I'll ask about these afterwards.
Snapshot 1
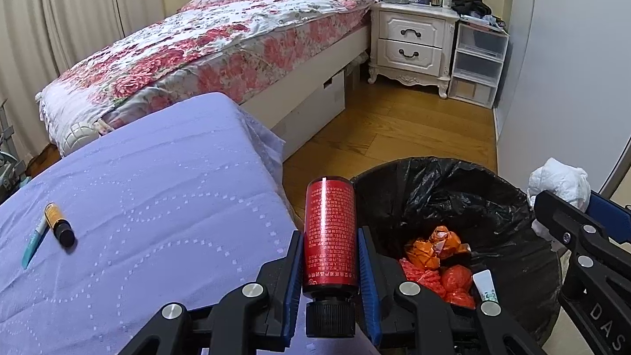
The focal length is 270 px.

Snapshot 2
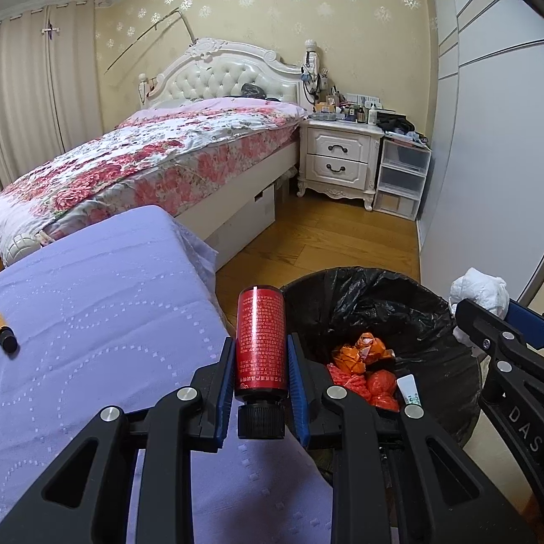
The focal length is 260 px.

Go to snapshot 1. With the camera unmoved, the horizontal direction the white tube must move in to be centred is left.
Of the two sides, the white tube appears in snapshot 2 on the right.
